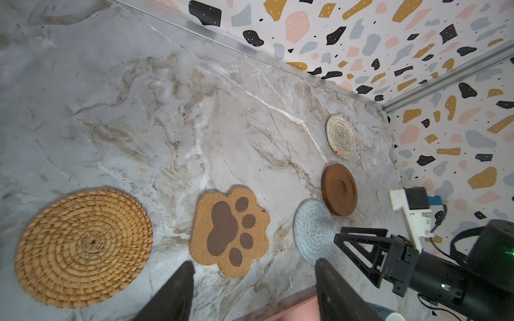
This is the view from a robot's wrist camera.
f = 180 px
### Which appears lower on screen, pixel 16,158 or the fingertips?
the fingertips

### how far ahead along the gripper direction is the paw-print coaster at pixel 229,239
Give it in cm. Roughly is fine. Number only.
13

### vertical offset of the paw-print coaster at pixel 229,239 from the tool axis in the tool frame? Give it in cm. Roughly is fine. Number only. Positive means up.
-11

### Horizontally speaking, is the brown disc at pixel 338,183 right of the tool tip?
yes

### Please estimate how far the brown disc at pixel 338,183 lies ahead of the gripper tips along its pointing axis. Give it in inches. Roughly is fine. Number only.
11

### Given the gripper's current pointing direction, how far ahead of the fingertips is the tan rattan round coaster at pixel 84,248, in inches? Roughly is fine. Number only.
3

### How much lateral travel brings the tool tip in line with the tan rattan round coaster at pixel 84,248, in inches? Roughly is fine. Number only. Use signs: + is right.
-7

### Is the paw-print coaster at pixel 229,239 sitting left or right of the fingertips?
left

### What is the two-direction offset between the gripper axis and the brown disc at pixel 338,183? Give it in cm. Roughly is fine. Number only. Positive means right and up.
19, -12

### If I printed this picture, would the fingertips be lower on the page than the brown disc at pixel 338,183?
yes

